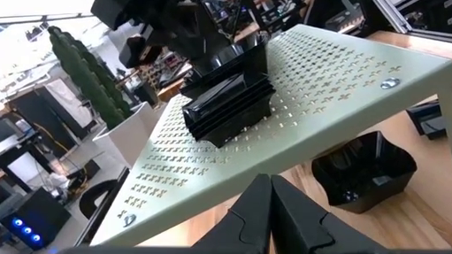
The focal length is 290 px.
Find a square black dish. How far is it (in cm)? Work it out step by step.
Position in the image: (363, 173)
Opposite edges: (326, 192), (405, 151)
Span in the image = sqrt((405 - 326)^2 + (192 - 151)^2) = 89 px
Real span ≈ 9.4 cm
Distance from the camera = focal length * real span / span in the image = 290 * 9.4 / 89 = 30.6 cm
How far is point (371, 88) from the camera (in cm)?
16.4
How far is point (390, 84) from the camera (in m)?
0.156
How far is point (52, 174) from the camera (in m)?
3.815
